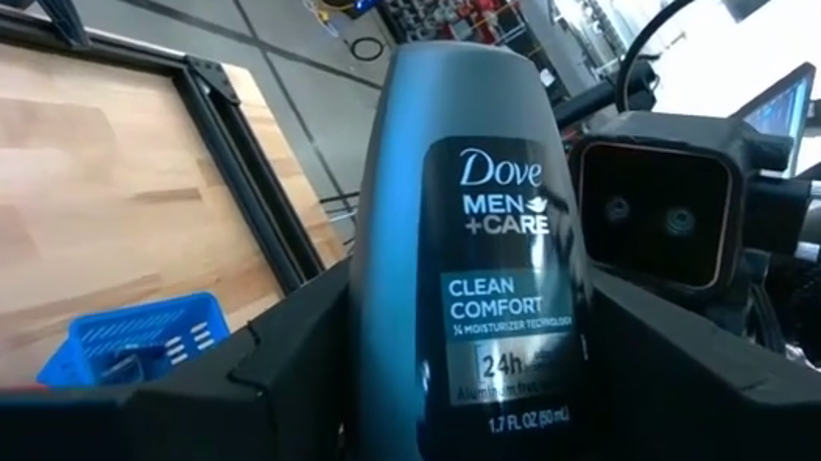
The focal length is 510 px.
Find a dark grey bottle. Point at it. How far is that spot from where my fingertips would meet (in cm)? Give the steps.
Where the fingertips would meet: at (467, 284), depth ≈ 11.0 cm
Dark grey bottle: at (466, 271), depth ≈ 8.4 cm
Ahead = object depth - fingertip depth = 8.4 - 11.0 = -2.6 cm
Right of the fingertips ≈ -0.2 cm
Down from the fingertips ≈ -0.6 cm
Distance = √(ahead² + right² + down²) = √((-2.6)² + (-0.2)² + (-0.6)²) = 2.7 cm
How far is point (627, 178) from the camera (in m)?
0.162
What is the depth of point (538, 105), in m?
0.103
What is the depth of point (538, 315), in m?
0.084
